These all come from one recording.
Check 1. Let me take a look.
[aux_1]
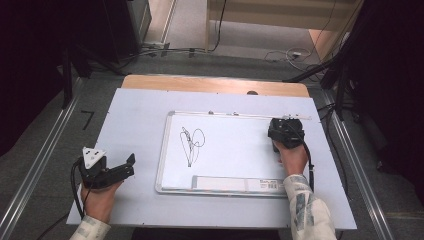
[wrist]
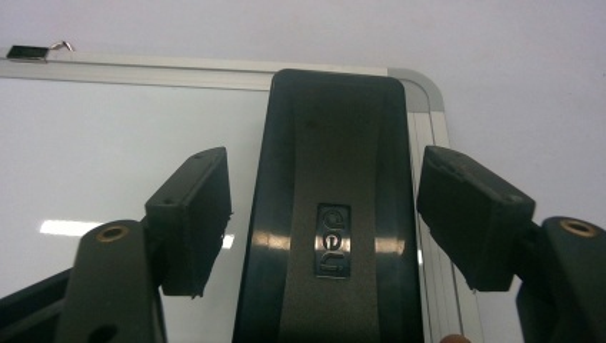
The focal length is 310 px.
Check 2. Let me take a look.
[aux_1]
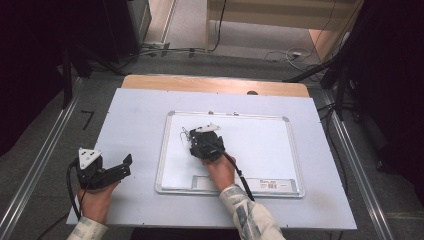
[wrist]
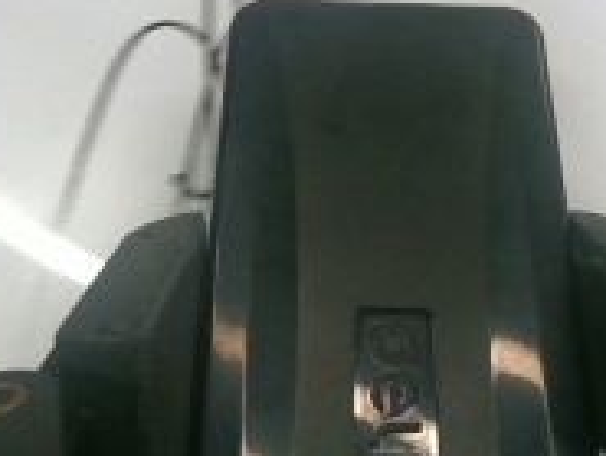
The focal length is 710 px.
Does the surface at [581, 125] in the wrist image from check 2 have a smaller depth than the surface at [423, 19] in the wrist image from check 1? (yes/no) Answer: Yes
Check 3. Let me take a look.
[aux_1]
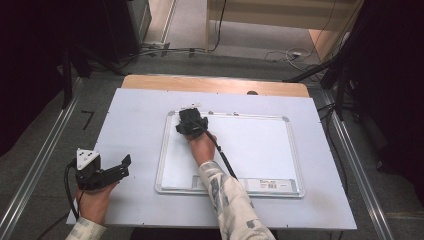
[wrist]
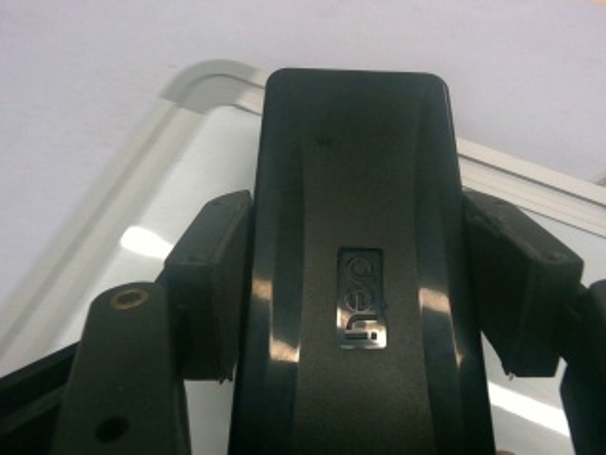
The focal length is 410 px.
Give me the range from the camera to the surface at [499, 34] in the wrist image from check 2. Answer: 9.9 cm
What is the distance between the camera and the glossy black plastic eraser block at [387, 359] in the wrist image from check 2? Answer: 8.0 cm
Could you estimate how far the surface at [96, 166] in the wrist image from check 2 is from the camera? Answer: 13.4 cm
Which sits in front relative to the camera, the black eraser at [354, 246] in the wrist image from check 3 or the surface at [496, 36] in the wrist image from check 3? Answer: The black eraser at [354, 246] in the wrist image from check 3
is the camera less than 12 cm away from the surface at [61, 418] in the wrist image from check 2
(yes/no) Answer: Yes
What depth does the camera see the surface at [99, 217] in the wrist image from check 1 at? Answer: 12.4 cm
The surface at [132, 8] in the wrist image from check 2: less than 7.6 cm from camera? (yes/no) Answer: No
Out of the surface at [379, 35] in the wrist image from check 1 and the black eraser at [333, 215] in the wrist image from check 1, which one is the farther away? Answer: The surface at [379, 35] in the wrist image from check 1
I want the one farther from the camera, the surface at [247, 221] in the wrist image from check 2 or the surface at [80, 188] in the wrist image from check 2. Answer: The surface at [80, 188] in the wrist image from check 2
